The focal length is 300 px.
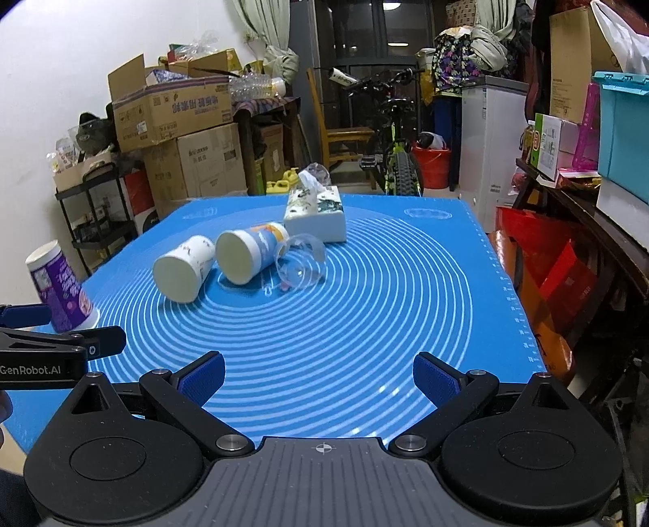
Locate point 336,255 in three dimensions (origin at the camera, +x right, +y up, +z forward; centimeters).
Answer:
(2.1, 4.2, 42.7)

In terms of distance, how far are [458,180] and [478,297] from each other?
190.4 cm

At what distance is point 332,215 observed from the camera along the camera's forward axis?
42.8 centimetres

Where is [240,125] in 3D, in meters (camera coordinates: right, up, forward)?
(-0.381, 0.758, 1.260)

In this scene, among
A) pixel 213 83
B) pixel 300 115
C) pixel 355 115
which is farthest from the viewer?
pixel 355 115

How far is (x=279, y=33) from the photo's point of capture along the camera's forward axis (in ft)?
4.839

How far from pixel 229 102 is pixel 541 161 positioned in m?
1.288

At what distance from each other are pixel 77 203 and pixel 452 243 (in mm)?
1512

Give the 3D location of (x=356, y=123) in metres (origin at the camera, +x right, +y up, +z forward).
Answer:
(0.357, 1.653, 2.787)

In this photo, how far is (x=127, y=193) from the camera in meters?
1.057

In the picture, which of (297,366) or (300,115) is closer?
(297,366)

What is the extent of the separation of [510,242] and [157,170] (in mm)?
1247

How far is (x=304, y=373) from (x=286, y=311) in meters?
0.091

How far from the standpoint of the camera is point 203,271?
0.351 metres

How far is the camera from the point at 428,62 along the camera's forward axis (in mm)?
1953

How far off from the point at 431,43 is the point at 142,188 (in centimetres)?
293.5

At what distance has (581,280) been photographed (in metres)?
0.559

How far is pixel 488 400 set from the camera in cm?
7.6

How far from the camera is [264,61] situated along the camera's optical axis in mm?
1591

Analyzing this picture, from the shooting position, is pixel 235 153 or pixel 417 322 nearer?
pixel 417 322

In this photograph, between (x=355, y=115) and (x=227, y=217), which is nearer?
(x=227, y=217)

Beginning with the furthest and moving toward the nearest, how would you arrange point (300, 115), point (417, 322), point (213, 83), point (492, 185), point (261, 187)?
point (300, 115) > point (261, 187) > point (492, 185) > point (213, 83) > point (417, 322)

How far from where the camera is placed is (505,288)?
0.328 m
